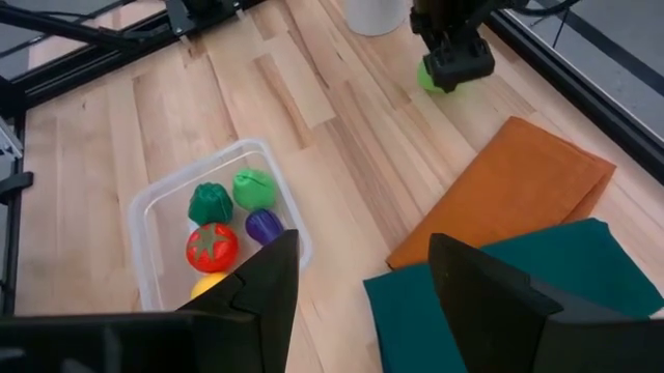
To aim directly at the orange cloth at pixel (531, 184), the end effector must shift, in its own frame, down.
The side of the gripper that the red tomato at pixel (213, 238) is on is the left.
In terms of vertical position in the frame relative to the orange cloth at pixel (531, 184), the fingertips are further down.
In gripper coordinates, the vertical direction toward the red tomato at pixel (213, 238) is down.
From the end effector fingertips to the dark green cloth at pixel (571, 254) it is 11.6 inches.
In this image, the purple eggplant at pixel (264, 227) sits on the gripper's left.
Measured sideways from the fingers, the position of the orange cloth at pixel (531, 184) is 8.0 inches to the right.
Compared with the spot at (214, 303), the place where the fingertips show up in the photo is higher.
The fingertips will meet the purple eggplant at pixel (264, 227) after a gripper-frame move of 3.2 inches to the left, 4.3 inches down and 9.0 inches forward.
